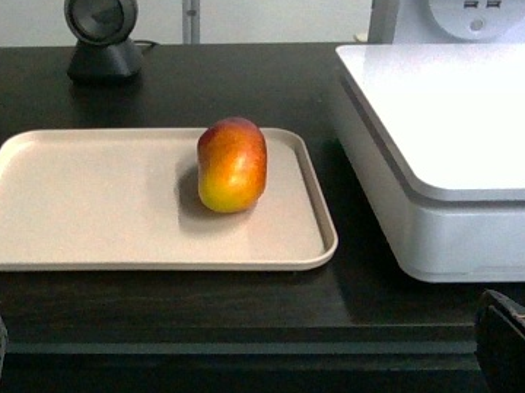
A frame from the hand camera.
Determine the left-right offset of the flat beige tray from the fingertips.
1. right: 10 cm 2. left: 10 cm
2
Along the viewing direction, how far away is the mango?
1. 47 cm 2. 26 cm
1
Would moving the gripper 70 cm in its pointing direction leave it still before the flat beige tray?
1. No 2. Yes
1
